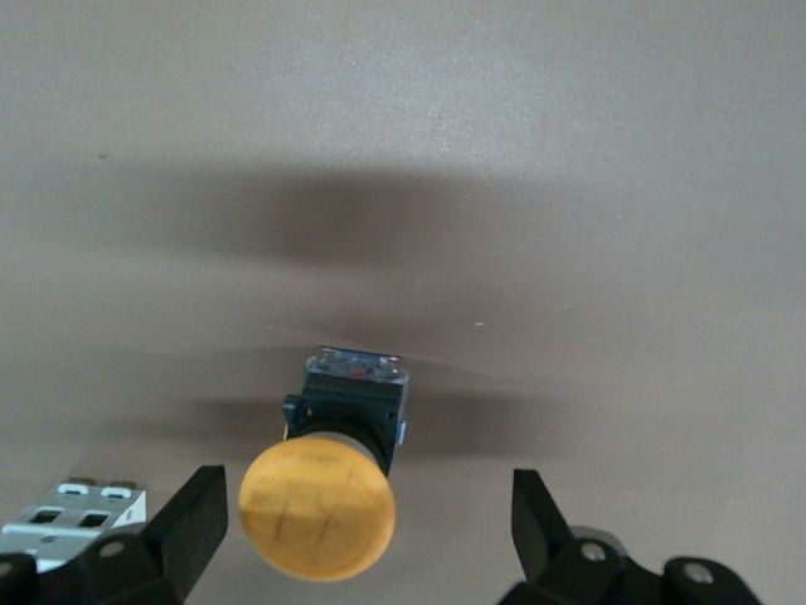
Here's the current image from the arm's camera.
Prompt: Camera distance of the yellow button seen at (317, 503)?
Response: 11.4 cm

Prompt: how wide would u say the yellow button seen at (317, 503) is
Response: 3.7 cm

